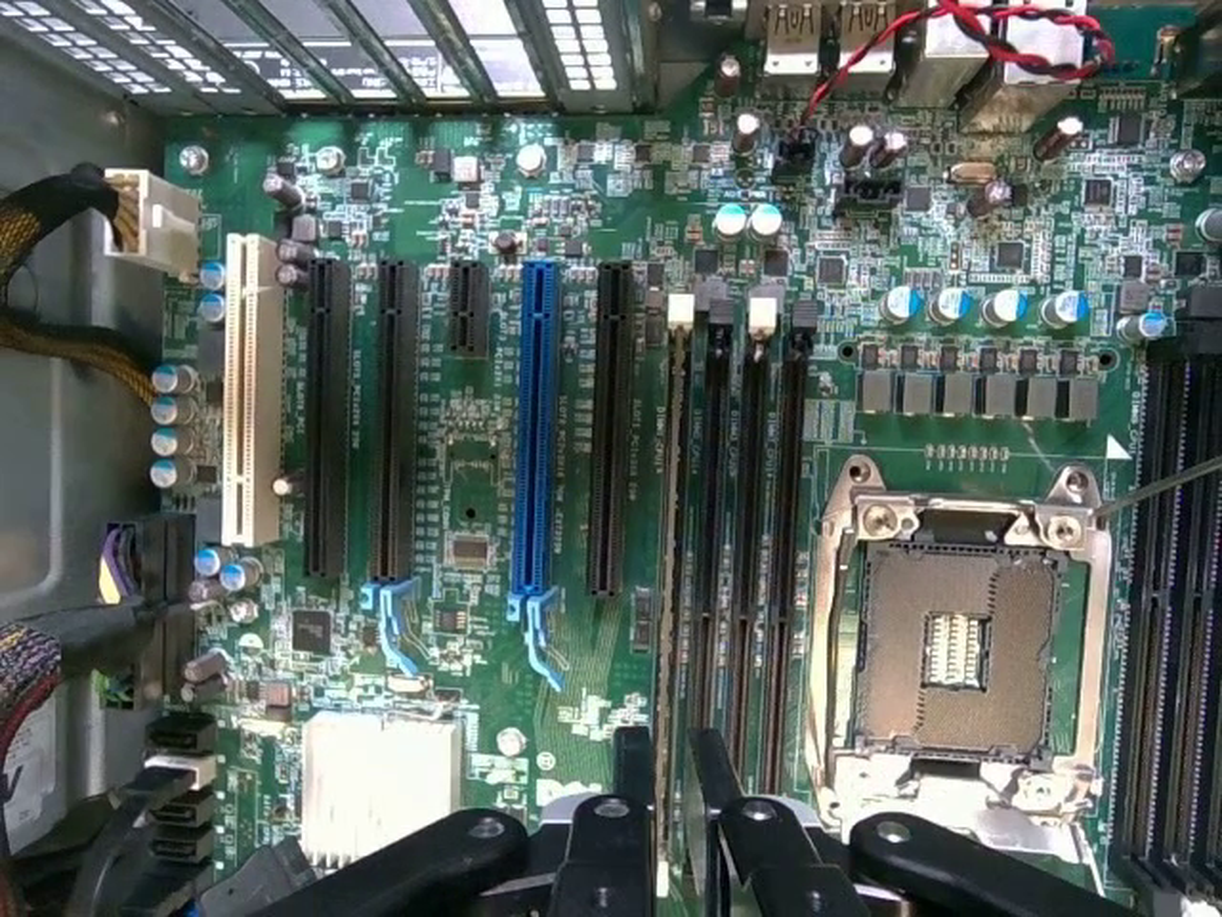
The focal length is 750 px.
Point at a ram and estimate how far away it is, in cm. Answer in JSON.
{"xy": [673, 575], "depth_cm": 21.0}
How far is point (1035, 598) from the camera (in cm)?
20.0
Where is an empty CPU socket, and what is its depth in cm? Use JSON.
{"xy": [955, 633], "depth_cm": 20.3}
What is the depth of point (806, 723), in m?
0.209
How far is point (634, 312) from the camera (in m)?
0.210
